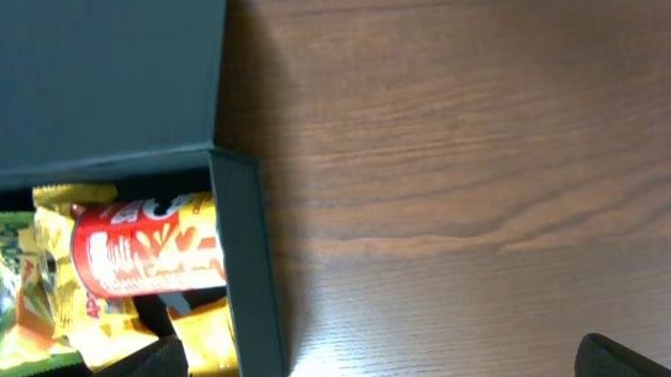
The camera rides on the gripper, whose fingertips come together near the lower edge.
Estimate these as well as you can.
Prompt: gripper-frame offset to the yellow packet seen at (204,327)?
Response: 11.4 cm left, then 10.2 cm down, then 13.8 cm forward

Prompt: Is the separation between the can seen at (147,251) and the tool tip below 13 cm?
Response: No

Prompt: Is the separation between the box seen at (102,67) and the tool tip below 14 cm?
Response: No

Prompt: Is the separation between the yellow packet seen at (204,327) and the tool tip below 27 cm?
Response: Yes

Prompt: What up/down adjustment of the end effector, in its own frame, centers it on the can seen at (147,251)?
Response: 4.0 cm down

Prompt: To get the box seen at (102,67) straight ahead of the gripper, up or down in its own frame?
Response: Up

